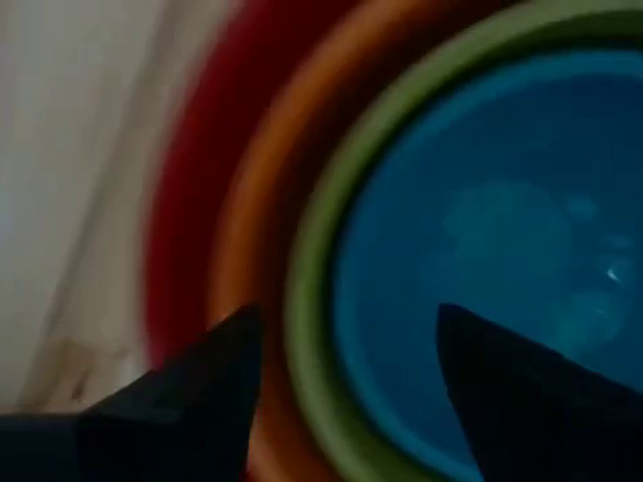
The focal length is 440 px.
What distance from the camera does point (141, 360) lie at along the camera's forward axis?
0.773 feet

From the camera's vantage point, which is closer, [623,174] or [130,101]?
[623,174]

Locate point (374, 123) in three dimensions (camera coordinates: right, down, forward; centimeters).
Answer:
(1.5, -3.4, 12.7)

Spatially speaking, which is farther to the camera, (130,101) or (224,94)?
(130,101)

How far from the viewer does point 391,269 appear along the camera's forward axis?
15.6cm

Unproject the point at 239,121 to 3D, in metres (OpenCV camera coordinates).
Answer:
(-0.022, -0.031, 0.113)

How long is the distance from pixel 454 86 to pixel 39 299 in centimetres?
22.7

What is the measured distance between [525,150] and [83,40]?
197 mm

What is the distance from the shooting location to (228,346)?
0.077m

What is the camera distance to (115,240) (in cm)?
22.0

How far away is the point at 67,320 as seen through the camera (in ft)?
0.753

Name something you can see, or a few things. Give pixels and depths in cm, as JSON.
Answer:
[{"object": "blue bowl", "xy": [555, 228], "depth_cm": 16.5}]

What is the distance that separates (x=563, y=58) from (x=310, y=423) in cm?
13.7

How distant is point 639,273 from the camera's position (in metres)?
0.161

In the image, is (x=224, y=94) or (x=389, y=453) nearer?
(x=224, y=94)

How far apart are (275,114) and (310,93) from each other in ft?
0.036

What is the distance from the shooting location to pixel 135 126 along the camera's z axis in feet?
0.678

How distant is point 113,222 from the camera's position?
218 mm
